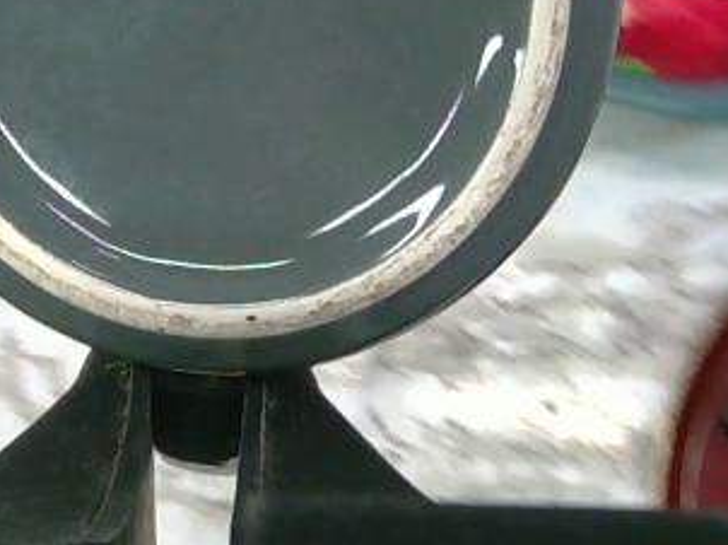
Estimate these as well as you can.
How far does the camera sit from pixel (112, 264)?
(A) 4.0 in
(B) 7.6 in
A

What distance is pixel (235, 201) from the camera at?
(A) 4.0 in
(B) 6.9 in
A

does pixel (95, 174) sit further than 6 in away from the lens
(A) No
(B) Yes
A

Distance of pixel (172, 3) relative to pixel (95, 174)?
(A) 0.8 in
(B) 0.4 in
A

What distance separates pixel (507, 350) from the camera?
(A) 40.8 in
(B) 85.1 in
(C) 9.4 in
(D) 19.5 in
D

